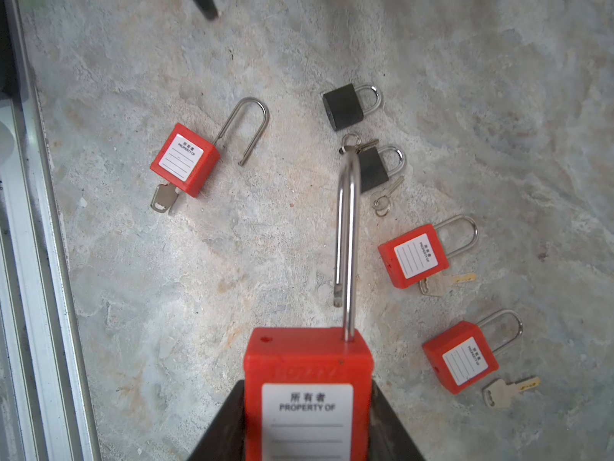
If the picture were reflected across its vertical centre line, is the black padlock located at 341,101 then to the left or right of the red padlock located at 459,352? right
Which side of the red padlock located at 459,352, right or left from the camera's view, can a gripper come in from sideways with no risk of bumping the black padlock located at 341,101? right
